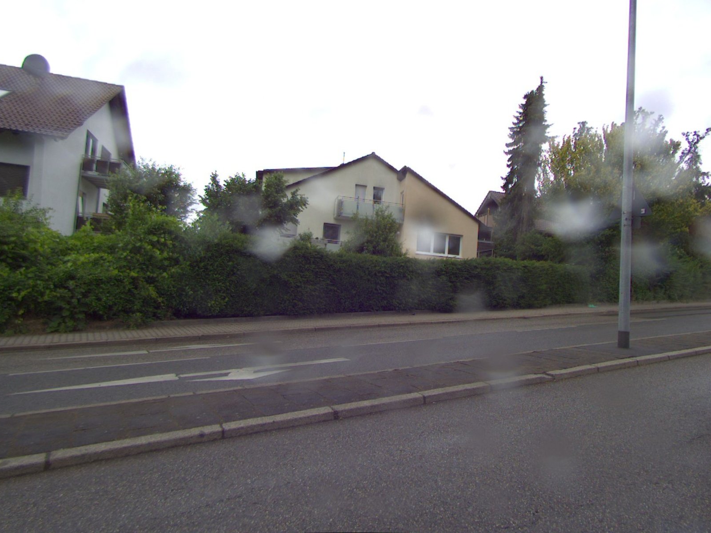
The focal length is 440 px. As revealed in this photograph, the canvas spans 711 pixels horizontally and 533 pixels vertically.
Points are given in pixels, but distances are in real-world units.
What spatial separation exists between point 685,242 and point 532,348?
3347 centimetres

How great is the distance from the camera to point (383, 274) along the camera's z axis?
17001 mm

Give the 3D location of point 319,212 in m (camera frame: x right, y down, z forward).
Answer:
(-2.40, -3.47, 28.96)

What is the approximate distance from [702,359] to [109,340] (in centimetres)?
1122

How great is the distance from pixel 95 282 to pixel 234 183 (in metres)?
12.9

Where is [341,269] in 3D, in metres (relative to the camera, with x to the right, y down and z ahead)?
(-0.52, 0.10, 15.79)

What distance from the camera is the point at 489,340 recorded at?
33.6ft

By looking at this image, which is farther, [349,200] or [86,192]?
[349,200]

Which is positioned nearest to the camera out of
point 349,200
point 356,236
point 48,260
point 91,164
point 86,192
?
point 48,260

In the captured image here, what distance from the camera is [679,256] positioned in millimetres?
32516

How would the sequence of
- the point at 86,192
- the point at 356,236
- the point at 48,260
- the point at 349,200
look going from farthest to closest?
the point at 349,200, the point at 86,192, the point at 356,236, the point at 48,260

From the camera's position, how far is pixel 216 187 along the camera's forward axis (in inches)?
972

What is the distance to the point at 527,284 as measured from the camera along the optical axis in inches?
840

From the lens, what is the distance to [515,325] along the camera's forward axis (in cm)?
1355

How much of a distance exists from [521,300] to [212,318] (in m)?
14.5

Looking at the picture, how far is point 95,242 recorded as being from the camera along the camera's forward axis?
1294 cm

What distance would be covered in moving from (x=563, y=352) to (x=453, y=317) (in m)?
8.60

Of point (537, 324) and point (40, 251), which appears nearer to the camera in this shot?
point (40, 251)

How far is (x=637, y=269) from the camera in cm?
2740

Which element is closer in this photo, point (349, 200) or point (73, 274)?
point (73, 274)

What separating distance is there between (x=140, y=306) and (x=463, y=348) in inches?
359

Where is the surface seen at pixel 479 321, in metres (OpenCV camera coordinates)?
(4.23, 1.80, 14.88)

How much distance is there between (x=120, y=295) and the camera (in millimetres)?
12171
